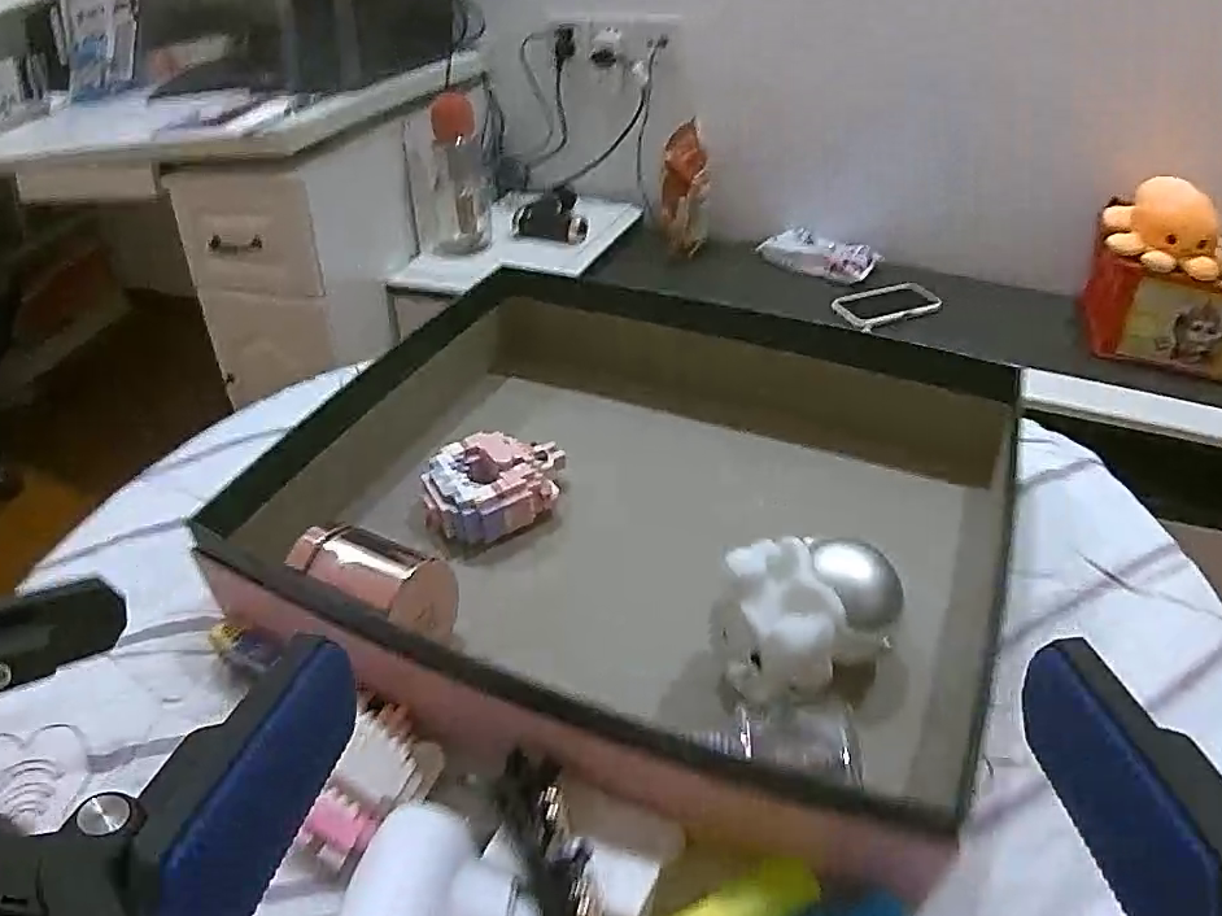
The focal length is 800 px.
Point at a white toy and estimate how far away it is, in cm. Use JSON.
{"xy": [781, 632], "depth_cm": 23.5}
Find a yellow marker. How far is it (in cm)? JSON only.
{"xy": [738, 914], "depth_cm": 18.8}
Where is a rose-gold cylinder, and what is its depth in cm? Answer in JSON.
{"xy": [407, 585], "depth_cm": 25.5}
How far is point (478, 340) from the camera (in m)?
0.423
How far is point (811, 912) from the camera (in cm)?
19.6
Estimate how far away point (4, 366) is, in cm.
161.1
